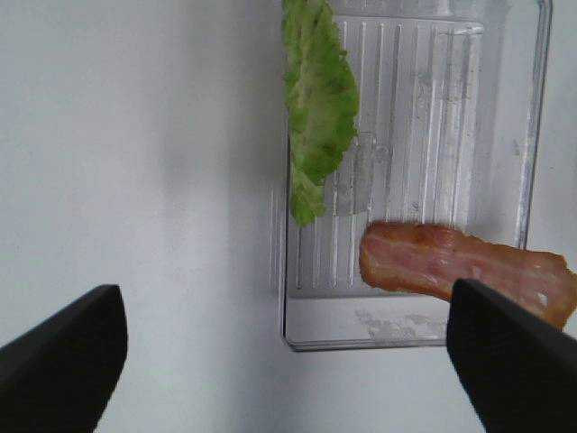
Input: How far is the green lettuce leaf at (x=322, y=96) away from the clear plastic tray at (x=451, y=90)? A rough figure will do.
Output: 9 cm
